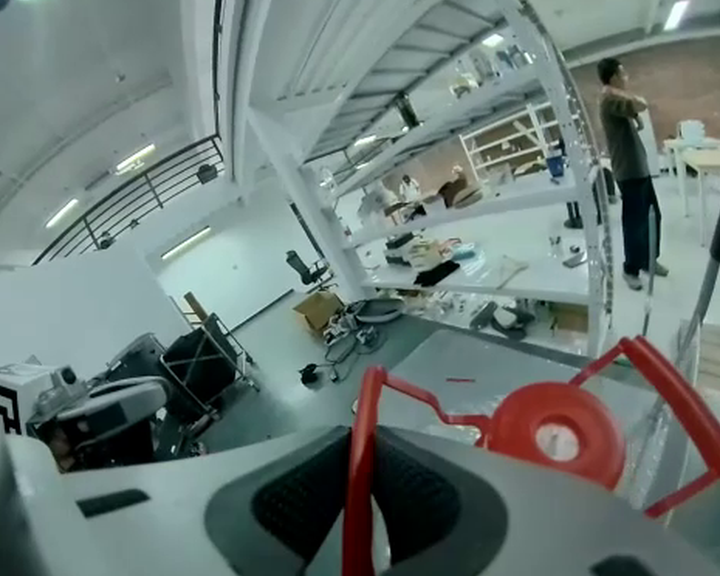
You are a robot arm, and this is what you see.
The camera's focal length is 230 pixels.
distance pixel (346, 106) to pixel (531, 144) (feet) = 16.6
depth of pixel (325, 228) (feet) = 7.3
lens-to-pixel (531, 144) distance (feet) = 13.2
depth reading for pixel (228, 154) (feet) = 10.2
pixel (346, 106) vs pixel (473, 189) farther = pixel (346, 106)
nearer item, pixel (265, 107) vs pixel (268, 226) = pixel (265, 107)
